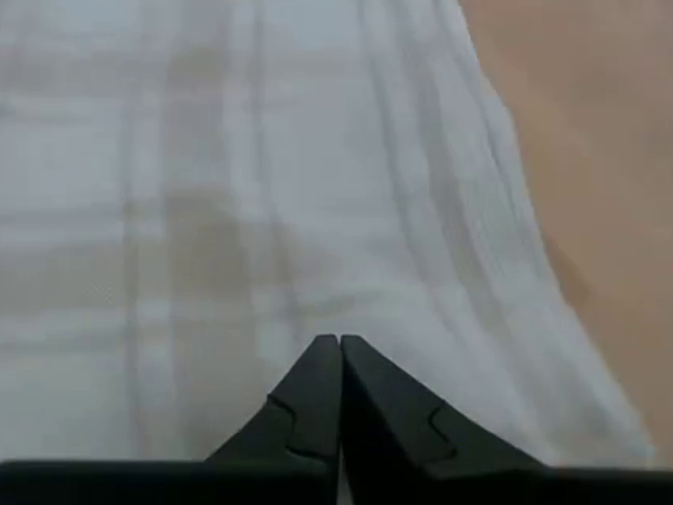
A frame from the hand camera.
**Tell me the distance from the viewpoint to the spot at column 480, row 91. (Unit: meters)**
Looks like 0.191 m.

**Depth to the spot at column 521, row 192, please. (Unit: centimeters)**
17.2 cm from the camera.

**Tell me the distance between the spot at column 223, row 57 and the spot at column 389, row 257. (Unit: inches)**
My estimate is 3.7 in.

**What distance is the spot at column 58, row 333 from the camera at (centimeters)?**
Approximately 12.6 cm.

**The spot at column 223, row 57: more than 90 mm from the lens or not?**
yes

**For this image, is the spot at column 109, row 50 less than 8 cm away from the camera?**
no

